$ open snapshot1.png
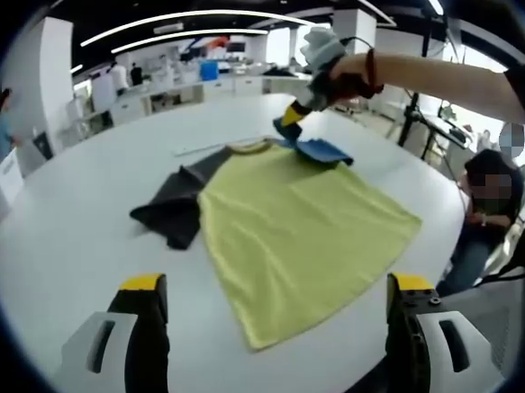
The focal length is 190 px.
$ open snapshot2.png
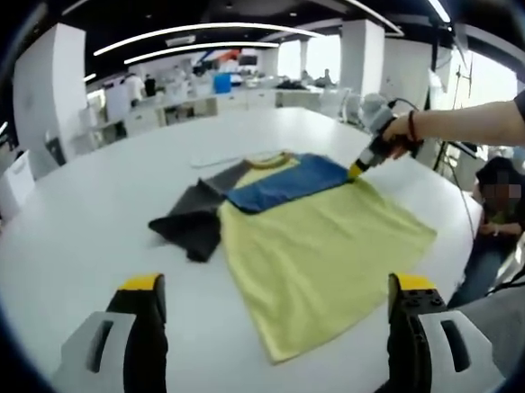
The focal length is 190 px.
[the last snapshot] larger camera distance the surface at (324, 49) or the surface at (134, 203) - the surface at (324, 49)
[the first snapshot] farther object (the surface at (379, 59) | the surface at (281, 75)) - the surface at (281, 75)
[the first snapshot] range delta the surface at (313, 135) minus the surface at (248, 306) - 37.8 centimetres
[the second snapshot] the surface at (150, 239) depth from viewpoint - 28.4 centimetres
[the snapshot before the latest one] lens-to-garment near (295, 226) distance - 28.7 centimetres
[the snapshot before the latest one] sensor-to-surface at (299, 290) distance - 20.9 centimetres
